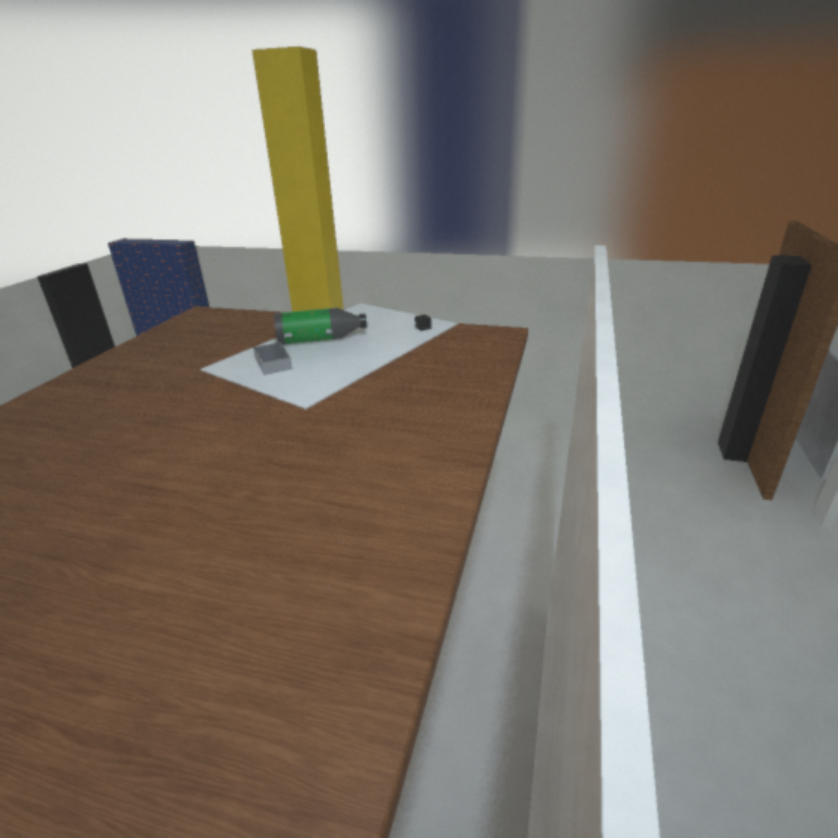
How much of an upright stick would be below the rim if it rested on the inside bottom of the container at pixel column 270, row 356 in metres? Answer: 0.021
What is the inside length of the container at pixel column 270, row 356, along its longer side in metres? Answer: 0.080
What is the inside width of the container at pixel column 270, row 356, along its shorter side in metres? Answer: 0.047
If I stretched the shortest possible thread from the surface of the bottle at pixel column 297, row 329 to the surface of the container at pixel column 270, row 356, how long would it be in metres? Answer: 0.021
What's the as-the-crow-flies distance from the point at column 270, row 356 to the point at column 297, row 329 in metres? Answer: 0.076
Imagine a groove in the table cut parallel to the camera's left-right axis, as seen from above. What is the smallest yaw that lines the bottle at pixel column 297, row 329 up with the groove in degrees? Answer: 11
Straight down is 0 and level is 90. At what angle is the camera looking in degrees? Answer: 60
